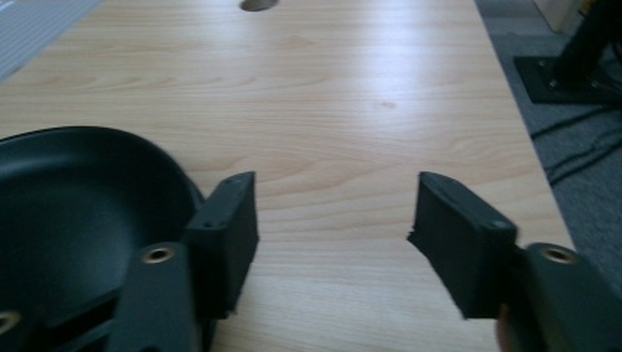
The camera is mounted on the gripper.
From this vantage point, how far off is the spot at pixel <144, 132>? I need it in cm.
25.9 cm
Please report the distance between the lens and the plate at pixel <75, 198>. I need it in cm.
19.4 cm
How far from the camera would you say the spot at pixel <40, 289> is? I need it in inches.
6.5 in
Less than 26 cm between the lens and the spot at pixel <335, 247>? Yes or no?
yes
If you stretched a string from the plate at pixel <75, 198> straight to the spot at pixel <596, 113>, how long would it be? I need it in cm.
149.5 cm
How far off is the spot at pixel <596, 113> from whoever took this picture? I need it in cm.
111.7 cm
